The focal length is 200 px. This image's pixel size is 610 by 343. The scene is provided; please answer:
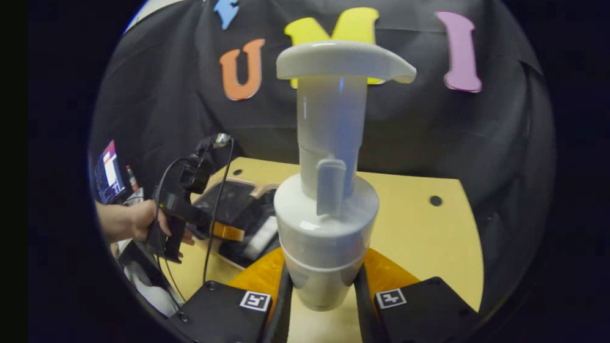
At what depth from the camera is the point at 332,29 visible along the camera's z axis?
0.50m

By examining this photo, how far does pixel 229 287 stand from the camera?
77 mm

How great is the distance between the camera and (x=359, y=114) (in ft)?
0.19

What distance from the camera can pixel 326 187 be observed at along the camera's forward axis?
0.220ft

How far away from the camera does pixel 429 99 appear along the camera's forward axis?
0.47 metres

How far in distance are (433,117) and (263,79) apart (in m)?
0.69

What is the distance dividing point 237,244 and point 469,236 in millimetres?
621

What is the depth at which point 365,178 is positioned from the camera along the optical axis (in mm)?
695

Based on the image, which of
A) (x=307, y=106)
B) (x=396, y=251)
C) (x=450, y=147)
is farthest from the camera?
(x=450, y=147)

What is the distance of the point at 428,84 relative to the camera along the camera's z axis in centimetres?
43.8

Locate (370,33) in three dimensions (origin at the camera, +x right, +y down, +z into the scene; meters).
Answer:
(0.197, -0.497, 0.442)

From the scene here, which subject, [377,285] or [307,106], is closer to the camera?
[307,106]

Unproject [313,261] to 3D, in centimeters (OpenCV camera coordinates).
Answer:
(0.3, 4.7, 8.0)

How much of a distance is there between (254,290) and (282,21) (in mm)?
909

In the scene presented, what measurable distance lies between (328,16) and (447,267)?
0.94 meters

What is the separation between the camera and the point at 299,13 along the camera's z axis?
0.51 meters

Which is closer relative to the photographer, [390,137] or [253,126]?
[390,137]

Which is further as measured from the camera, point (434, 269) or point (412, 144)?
point (412, 144)

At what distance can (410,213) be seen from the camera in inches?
19.50

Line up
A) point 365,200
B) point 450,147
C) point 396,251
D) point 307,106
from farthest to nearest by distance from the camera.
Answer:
point 450,147
point 396,251
point 365,200
point 307,106

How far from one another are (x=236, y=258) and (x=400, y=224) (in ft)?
1.44

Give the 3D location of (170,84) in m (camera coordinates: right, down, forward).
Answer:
(-0.640, -0.429, 0.638)

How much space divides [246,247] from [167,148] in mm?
738
